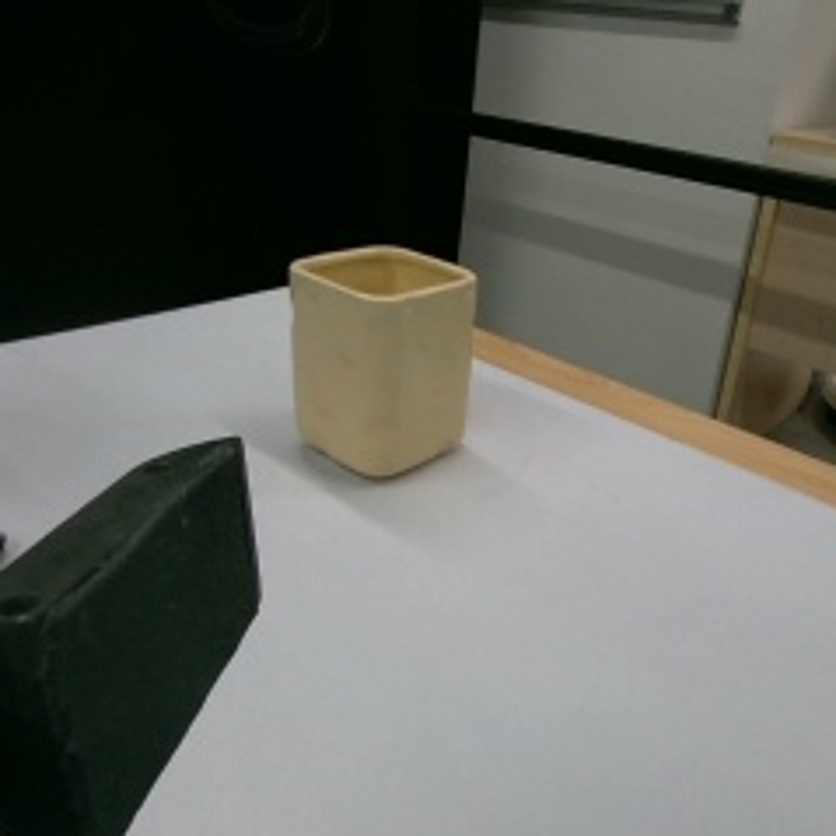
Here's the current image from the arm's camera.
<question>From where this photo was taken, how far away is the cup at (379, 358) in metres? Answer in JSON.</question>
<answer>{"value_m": 0.387}</answer>
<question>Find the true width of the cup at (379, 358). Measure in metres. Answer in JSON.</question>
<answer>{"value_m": 0.096}</answer>
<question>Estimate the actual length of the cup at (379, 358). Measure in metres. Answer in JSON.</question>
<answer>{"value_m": 0.140}</answer>
